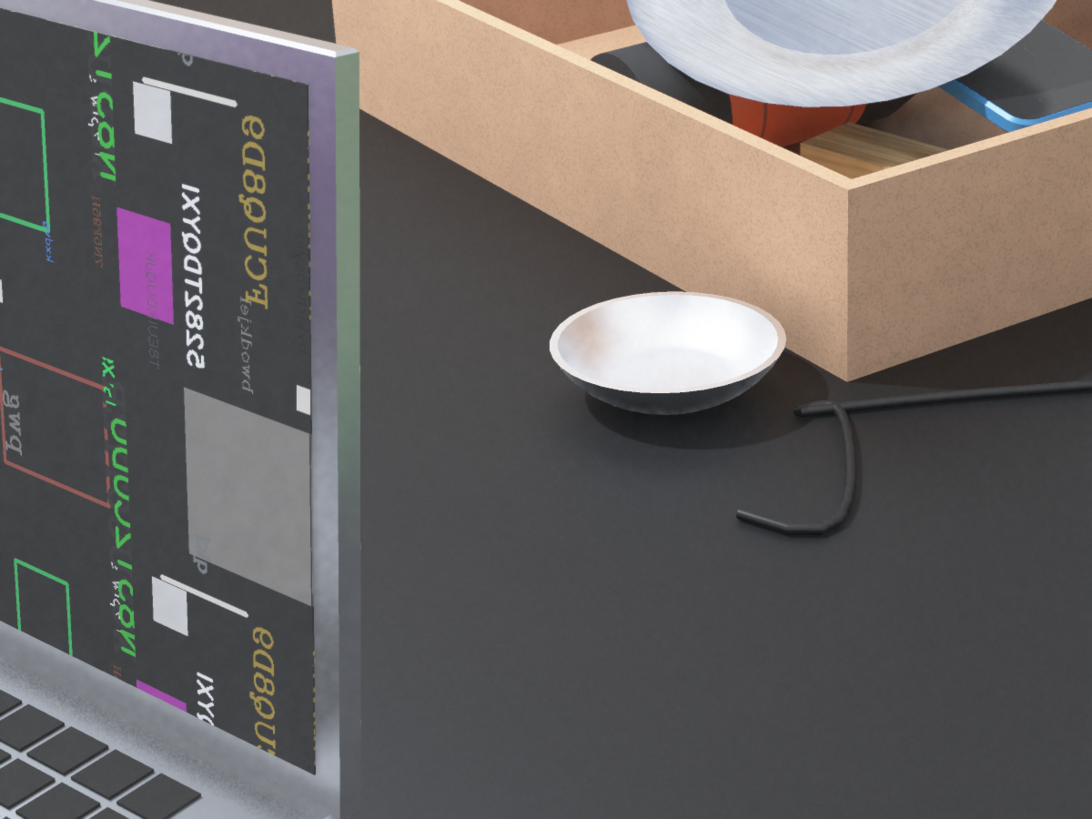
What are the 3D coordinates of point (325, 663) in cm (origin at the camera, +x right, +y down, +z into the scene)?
(-5.7, 6.6, 61.6)

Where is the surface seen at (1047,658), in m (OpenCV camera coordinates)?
(0.147, 0.073, 0.699)

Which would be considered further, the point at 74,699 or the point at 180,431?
the point at 74,699

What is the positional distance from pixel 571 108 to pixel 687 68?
5.8cm

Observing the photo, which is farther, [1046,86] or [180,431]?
[1046,86]

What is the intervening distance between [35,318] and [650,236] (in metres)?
0.355

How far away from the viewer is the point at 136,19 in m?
0.596

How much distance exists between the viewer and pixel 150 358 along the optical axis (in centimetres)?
62.8

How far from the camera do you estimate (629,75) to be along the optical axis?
1.009 meters

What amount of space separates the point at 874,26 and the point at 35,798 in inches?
21.23

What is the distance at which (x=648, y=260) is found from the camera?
96.4 cm

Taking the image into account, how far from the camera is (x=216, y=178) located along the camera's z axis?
592mm

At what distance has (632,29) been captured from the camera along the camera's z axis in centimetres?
123.8

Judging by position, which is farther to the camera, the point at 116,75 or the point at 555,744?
the point at 555,744

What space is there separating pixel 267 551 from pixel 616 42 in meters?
0.653

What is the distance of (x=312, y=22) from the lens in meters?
1.289

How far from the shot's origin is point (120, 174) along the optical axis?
616 mm
